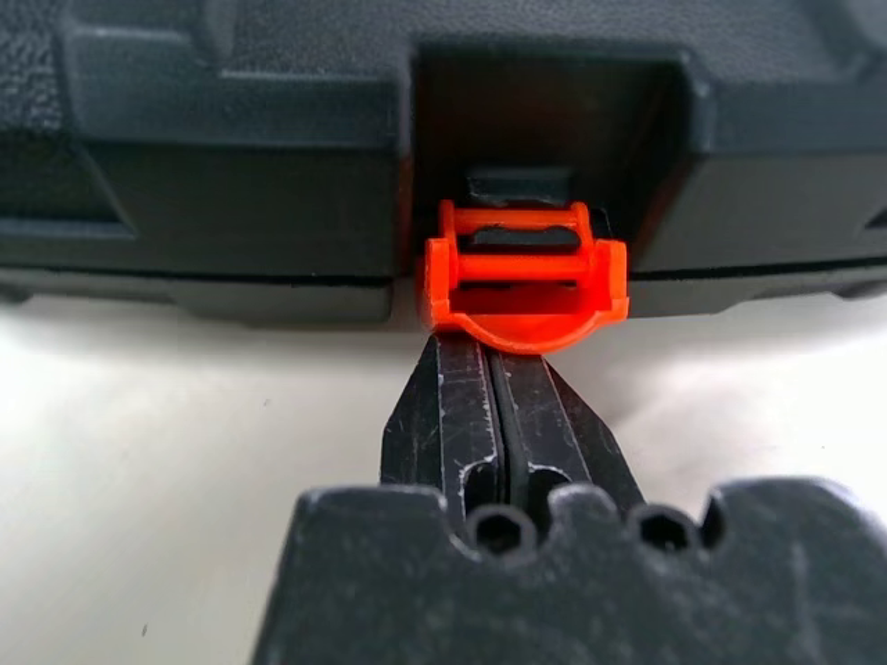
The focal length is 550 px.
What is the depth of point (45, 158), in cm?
6.1
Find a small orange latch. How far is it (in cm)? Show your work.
Position in the image: (521, 277)
Edge pixels: (424, 277), (627, 279)
Size in pixels = sqrt((627 - 424)**2 + (279 - 277)**2) = 203 px
Real size ~ 2.8 cm
Distance = focal length * real size / size in pixels = 550 * 2.8 / 203 = 7.6 cm
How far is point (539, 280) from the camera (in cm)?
7.8
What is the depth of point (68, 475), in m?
0.097
